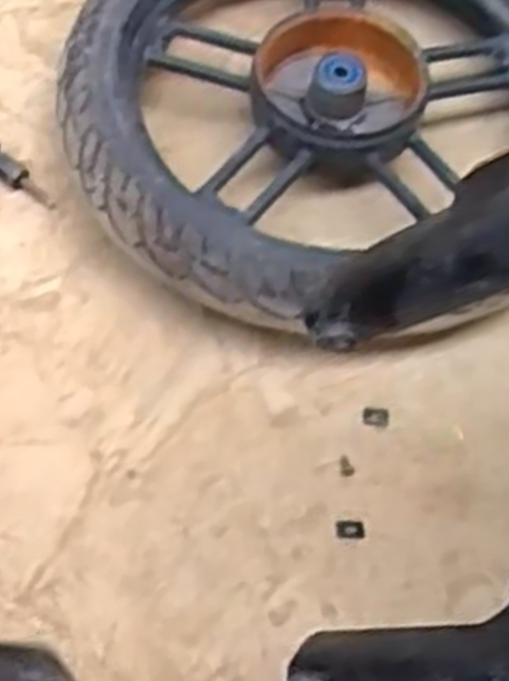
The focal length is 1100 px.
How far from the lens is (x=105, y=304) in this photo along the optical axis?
748mm

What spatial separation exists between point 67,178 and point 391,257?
17.24 inches

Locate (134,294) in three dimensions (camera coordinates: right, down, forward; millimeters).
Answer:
(-82, -32, 750)

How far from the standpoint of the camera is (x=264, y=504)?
0.68 metres

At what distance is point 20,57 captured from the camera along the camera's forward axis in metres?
0.85

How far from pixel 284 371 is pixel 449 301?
1.124ft

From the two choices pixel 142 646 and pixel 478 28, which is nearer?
pixel 142 646

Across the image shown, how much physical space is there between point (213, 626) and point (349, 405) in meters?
0.17

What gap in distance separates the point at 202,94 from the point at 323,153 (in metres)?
0.13

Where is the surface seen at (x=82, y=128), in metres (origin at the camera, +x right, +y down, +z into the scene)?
(-0.115, -0.141, 0.731)

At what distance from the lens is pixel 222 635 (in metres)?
0.64

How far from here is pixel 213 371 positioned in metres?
0.72

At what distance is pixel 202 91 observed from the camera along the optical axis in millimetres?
832

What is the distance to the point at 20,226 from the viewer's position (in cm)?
77.2

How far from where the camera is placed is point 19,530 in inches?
25.97

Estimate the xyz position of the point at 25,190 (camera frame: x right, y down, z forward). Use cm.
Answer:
(-16.5, -10.7, 78.3)

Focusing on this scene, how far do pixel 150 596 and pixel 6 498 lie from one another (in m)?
0.11

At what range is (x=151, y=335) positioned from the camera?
0.74 m

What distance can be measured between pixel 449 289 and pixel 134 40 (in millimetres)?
473
